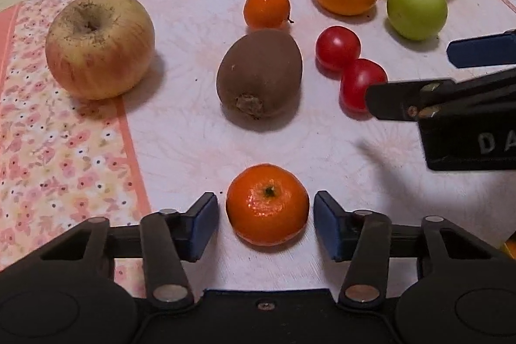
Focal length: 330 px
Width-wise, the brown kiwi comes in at 47 mm.
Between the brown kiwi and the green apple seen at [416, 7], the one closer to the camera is the brown kiwi.
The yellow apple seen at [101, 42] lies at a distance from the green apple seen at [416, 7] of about 220 mm.
